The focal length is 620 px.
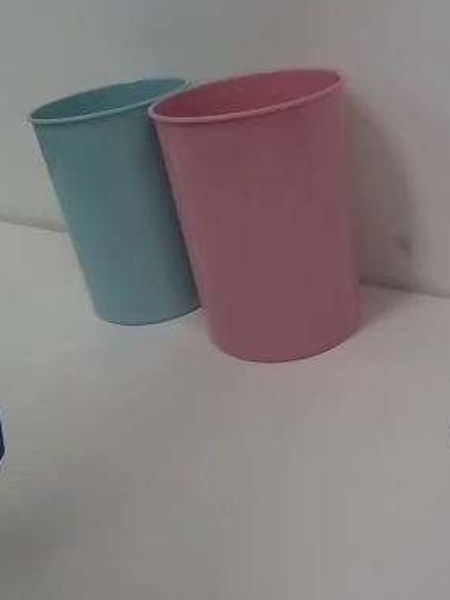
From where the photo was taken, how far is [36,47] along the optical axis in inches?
30.46

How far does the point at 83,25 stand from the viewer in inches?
27.67

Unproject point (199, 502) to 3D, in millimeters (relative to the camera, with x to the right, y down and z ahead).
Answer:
(-17, 135, 427)

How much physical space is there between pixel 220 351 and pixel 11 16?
535 millimetres

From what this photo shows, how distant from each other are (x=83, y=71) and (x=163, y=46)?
0.477ft

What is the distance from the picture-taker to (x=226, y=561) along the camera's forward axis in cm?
38.3

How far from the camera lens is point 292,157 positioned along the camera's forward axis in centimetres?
45.8

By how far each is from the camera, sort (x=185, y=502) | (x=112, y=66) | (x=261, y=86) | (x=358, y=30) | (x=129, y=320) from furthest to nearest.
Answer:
(x=112, y=66)
(x=129, y=320)
(x=261, y=86)
(x=358, y=30)
(x=185, y=502)

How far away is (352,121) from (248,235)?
0.17 m

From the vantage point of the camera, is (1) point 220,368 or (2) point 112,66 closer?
(1) point 220,368

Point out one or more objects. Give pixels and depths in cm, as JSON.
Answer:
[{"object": "light blue bin", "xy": [116, 201], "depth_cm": 57.3}]

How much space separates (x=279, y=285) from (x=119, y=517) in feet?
0.70

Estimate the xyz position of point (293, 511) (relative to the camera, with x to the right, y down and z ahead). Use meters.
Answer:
(0.044, 0.135, 0.406)

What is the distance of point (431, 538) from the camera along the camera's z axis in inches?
14.57

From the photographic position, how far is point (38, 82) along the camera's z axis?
80.7 cm

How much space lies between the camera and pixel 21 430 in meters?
0.53

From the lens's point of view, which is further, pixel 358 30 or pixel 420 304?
pixel 420 304

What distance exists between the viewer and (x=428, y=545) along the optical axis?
0.37m
